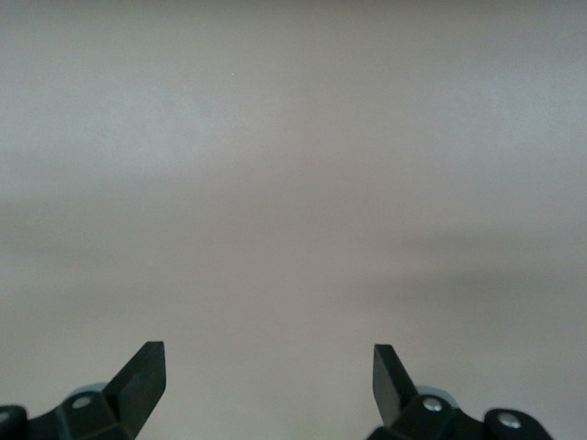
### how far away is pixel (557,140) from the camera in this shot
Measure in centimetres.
Close to 55.5 cm.

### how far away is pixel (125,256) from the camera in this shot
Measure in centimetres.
Close to 61.6 cm.

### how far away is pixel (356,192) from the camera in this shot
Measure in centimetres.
Close to 58.3 cm.

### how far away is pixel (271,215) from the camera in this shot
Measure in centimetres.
Close to 59.4 cm.

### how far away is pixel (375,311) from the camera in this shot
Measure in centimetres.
Close to 61.6 cm.

